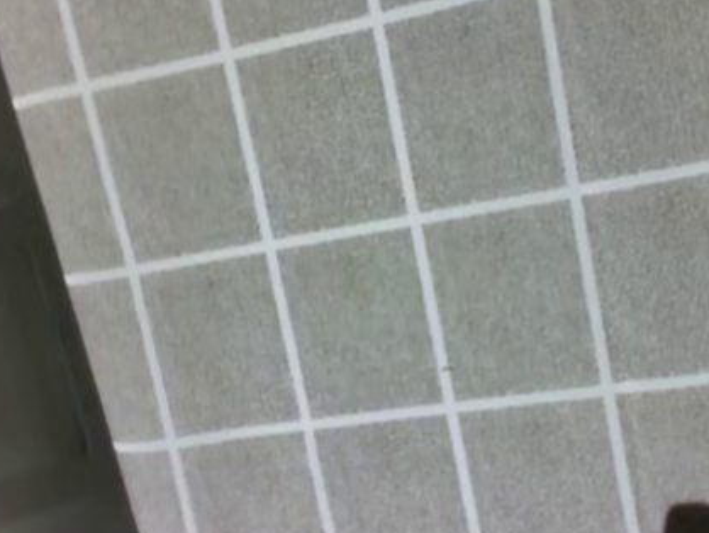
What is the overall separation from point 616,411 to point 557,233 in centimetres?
4.6

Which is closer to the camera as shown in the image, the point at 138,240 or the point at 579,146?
the point at 579,146

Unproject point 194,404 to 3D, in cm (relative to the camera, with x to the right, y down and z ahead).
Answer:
(-4.3, 3.8, 27.9)

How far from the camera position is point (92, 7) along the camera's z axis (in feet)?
0.87

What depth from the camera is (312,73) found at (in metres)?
0.25

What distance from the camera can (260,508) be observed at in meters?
0.28

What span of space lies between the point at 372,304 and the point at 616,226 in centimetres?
6.3

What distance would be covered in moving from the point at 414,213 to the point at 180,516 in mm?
109

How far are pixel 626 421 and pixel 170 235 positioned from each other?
125 mm

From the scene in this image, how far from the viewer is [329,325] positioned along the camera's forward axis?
0.26m

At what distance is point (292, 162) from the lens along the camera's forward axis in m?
0.26

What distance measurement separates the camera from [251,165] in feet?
0.86

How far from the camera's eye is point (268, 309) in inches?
10.56

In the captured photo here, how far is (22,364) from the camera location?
442mm

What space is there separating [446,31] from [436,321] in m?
0.07

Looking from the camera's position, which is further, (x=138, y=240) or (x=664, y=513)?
(x=138, y=240)

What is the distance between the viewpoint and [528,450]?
0.26 m

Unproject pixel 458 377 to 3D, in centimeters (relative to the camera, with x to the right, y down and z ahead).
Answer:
(2.6, 2.8, 25.7)

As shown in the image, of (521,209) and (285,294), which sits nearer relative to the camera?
(521,209)

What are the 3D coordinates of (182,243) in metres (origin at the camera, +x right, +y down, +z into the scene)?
(-0.045, -0.006, 0.272)

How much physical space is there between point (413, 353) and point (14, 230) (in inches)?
10.68
